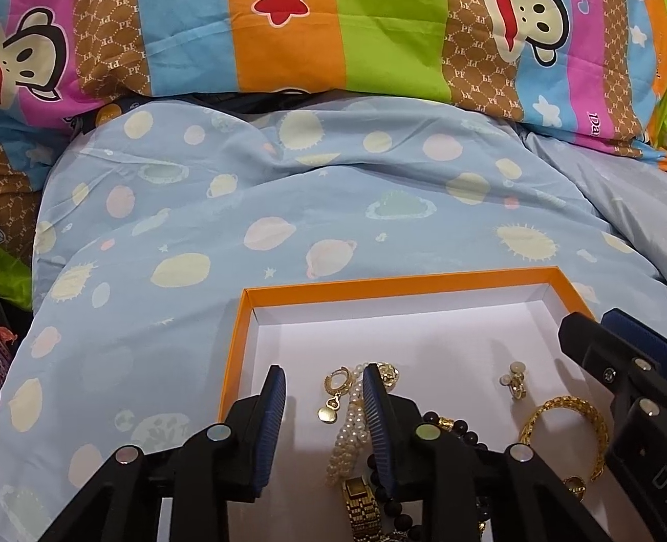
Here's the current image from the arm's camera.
quick q: the gold earring at pixel (336, 393) under 0.097 metres from the cam?
No
Along the optical axis, what's the offset from pixel (480, 264) to pixel (164, 179)? A rough figure will do.
Roughly 0.12 metres
How far is pixel (215, 124) beyond pixel (111, 401) as seen from the camera? A rough figure will do.
Roughly 0.22 metres
Pixel (327, 21) is further than pixel (255, 368) by how much? A rough figure will do.
Roughly 0.14 metres
Using depth, how far is pixel (480, 264) from the orange box at pixel (394, 286)? A rough figure will do.
Roughly 0.10 metres
